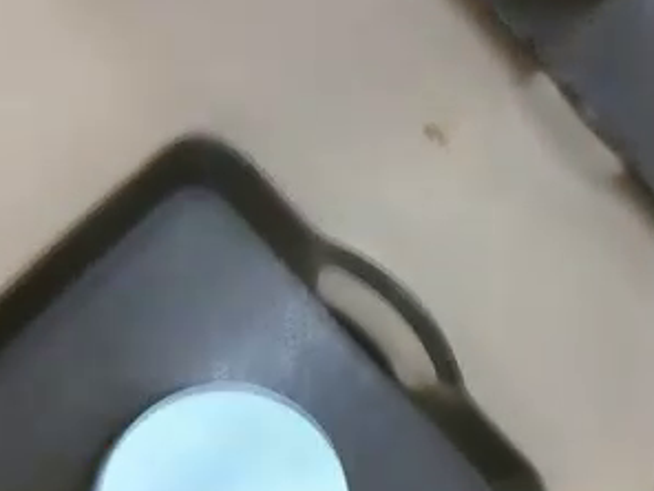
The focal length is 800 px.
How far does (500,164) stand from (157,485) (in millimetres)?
264

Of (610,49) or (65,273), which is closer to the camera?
(65,273)

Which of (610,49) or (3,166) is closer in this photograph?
(3,166)

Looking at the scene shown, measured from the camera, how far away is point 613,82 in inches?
19.00

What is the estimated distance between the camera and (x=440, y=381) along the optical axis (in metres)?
0.42

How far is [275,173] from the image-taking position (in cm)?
42.9

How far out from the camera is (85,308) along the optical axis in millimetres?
397

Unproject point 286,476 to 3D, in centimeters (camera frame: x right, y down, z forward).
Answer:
(-2.0, 10.7, 36.1)

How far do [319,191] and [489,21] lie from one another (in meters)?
0.15

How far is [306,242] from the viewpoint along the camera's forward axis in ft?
1.34

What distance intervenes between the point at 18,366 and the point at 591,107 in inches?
13.81

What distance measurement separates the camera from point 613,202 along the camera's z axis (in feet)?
1.57

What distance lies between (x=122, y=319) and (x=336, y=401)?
0.396 ft

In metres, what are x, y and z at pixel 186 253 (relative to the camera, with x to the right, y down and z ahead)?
(-0.073, 0.004, 0.412)

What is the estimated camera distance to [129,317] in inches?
15.81

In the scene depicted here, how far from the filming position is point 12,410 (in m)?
0.38

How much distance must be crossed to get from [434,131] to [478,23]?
0.257 feet

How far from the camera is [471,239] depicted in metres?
0.45

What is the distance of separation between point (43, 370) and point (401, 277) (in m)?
0.20

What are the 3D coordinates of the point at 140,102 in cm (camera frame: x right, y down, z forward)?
(-10.1, -7.6, 41.6)
